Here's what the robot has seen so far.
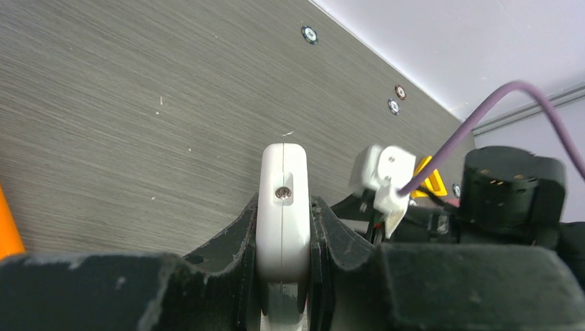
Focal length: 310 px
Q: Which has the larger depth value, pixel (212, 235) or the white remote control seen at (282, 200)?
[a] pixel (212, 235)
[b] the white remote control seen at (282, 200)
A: [a]
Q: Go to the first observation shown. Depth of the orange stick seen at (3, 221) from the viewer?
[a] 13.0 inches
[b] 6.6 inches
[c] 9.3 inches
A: [c]
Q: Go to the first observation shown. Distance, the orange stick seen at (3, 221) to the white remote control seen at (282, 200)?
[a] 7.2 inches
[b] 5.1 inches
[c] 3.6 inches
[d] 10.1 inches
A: [d]
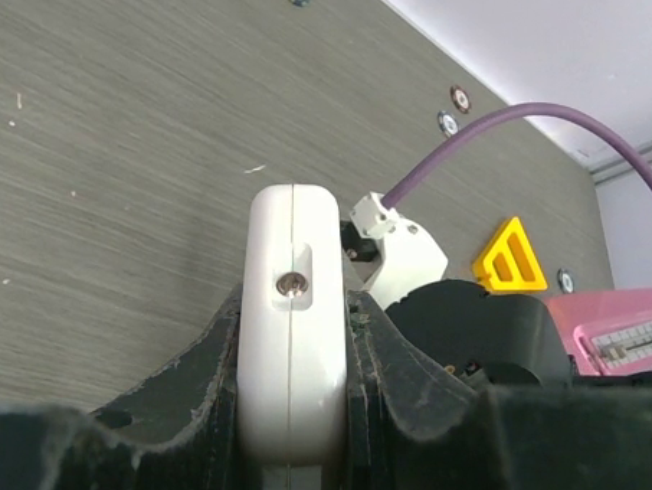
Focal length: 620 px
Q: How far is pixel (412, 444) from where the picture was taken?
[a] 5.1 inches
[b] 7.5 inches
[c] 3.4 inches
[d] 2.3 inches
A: [d]
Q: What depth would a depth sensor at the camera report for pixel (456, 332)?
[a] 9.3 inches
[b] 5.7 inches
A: [a]
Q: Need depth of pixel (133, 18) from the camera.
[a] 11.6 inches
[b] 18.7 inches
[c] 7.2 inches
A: [b]
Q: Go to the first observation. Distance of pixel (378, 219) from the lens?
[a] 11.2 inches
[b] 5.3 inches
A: [a]
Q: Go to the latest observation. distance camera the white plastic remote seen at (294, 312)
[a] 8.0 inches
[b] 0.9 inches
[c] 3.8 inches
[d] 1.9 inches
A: [c]
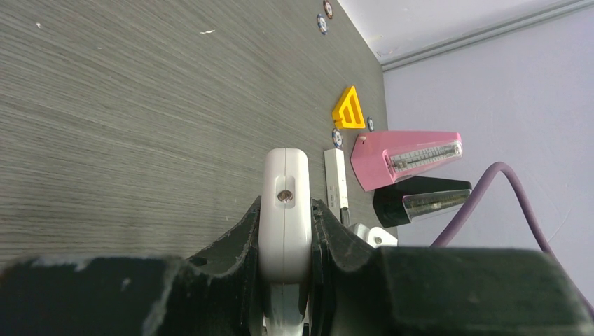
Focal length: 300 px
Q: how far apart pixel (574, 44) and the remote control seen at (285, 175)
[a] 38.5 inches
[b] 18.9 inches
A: [a]
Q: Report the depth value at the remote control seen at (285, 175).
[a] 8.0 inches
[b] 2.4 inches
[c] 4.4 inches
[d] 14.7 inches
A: [c]
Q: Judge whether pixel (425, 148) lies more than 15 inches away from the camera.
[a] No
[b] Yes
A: [b]
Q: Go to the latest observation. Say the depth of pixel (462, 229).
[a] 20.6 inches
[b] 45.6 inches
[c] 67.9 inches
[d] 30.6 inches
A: [d]
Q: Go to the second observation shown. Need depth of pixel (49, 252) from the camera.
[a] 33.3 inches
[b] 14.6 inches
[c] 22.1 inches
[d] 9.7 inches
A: [b]
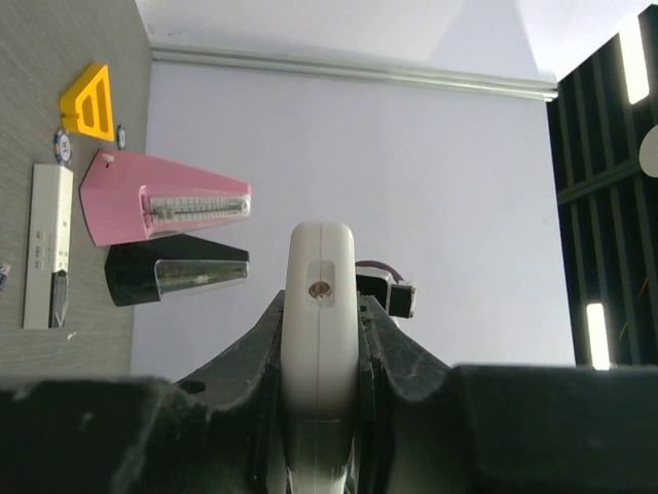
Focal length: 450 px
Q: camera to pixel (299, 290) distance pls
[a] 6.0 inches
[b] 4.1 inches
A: [b]
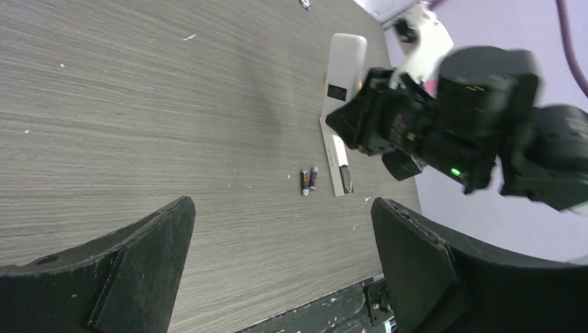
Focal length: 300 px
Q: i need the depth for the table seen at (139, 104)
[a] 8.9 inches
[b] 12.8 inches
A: [b]
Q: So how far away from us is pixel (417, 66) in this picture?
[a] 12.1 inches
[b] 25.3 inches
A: [a]
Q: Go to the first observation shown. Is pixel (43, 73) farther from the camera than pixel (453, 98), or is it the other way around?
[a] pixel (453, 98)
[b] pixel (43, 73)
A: [a]
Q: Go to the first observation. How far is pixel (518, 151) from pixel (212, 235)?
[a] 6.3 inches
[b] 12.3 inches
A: [b]
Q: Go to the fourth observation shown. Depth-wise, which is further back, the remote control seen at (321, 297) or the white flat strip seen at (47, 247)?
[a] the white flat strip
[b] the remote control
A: [a]
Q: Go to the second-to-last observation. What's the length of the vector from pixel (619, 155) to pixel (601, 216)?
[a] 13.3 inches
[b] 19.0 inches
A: [a]
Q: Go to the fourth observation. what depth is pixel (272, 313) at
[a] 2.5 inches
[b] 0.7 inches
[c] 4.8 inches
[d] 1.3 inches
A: [c]
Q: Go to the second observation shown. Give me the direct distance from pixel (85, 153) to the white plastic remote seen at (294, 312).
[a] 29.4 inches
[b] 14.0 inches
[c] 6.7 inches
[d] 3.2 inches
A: [b]
